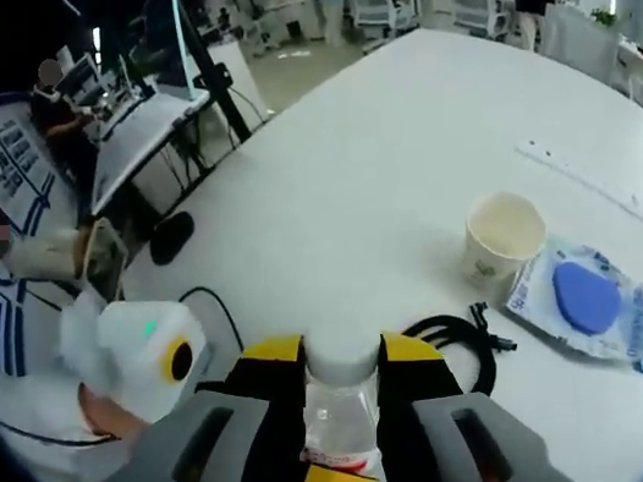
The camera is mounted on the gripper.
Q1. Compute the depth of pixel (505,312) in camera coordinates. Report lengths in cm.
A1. Close to 20.2 cm.

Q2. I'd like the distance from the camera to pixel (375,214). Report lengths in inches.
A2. Close to 12.1 in.

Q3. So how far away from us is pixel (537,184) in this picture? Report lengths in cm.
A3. It's about 25.6 cm away.

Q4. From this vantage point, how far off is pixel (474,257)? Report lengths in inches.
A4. Its depth is about 7.6 in.

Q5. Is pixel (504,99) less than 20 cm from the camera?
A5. No.

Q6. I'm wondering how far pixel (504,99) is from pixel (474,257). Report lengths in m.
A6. Straight line: 0.403 m.

